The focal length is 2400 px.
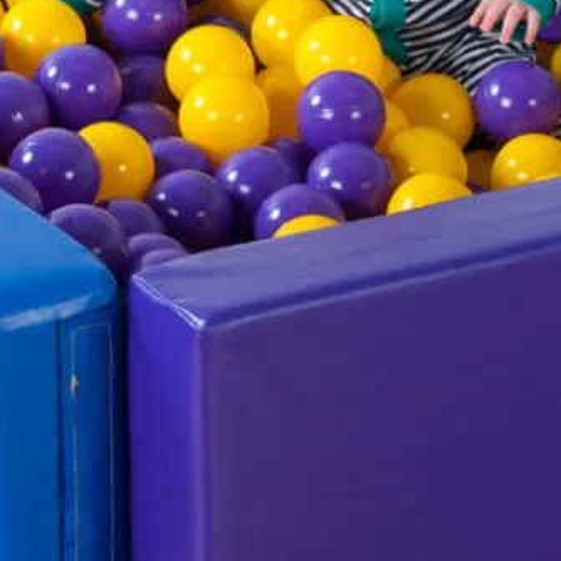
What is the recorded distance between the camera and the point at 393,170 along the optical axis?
228 centimetres

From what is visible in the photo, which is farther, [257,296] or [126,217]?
[126,217]

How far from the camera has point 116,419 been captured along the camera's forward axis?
1.78 metres

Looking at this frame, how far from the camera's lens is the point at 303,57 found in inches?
93.9

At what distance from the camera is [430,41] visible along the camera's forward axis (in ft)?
8.25

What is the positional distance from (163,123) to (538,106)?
14.7 inches

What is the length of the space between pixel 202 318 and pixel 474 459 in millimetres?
275

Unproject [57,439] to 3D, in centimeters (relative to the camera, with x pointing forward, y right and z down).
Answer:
(176, -16, 12)

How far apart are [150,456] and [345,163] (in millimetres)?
504

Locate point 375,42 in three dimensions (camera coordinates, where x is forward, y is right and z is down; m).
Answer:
(2.38, 0.09, -0.24)

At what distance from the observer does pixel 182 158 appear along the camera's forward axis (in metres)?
2.28

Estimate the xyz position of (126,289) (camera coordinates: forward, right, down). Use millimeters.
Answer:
(1869, -119, 7)

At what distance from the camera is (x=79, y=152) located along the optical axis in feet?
6.99

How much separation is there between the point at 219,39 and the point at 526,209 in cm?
68

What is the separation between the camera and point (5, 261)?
1.72m

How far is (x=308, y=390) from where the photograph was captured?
1.71m

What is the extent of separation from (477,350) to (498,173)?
0.53 m

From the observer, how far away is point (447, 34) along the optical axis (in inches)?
98.9

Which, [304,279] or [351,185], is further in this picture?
[351,185]

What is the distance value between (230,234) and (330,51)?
265mm
